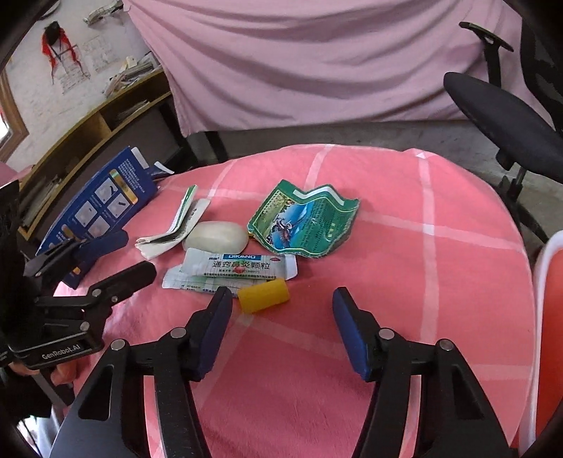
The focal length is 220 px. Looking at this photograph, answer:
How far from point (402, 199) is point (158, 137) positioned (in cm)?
141.5

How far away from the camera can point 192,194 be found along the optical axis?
0.170 m

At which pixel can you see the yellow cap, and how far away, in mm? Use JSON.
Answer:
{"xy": [263, 296], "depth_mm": 122}

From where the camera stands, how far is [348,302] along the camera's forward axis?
0.316 ft

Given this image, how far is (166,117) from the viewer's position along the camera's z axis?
110.3 cm

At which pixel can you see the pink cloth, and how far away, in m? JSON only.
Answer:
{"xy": [405, 247], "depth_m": 0.129}

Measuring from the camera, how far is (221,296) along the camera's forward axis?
0.102m

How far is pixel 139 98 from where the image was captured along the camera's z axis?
2.383ft

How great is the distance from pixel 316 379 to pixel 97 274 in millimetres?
251

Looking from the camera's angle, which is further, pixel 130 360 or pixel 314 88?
pixel 314 88

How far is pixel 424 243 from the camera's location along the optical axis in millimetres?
125

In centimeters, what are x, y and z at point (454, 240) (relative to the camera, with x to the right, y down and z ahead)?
(12.7, 0.4, 11.9)

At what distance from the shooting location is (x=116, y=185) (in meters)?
0.204

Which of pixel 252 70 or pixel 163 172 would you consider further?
pixel 252 70

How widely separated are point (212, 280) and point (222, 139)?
1253 millimetres

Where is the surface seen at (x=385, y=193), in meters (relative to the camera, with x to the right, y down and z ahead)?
(0.088, -0.035, 0.163)

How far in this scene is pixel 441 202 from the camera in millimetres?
141

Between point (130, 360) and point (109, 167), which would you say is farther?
point (109, 167)
